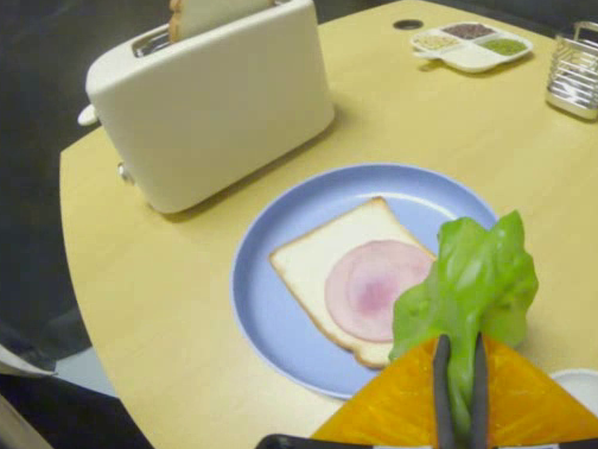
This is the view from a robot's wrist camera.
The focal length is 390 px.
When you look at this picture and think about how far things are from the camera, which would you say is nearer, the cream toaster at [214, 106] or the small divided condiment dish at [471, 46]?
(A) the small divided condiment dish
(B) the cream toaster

(B) the cream toaster

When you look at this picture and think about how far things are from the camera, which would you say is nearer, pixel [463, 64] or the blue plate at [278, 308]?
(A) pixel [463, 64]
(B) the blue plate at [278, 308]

(B) the blue plate at [278, 308]

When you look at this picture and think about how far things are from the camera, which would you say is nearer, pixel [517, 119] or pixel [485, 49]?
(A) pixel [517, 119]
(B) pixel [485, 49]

(A) pixel [517, 119]

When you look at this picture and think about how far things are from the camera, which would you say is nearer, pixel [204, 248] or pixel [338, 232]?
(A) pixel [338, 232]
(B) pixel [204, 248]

(A) pixel [338, 232]

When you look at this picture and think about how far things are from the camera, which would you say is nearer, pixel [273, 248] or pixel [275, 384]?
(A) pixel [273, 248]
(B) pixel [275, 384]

(B) pixel [275, 384]

